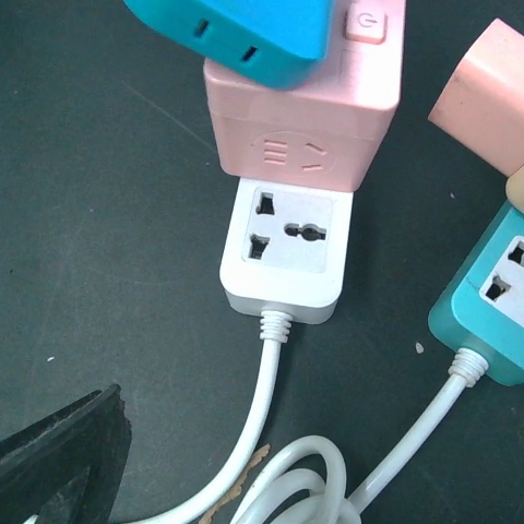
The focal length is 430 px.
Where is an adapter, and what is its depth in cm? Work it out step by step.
Location: (312, 135)
Endpoints: (207, 96), (399, 96)
Apparent size = 399 - 207 = 192 px
Physical size ≈ 5.9 cm
Distance from the camera = focal length · physical size / apparent size = 430 · 5.9 / 192 = 13.2 cm
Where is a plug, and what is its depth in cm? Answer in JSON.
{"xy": [519, 305], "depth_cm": 16.7}
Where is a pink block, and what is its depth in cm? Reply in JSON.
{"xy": [509, 97], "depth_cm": 14.7}
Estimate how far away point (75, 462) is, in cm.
7.7
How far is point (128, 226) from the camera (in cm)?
20.7
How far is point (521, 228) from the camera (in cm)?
17.7
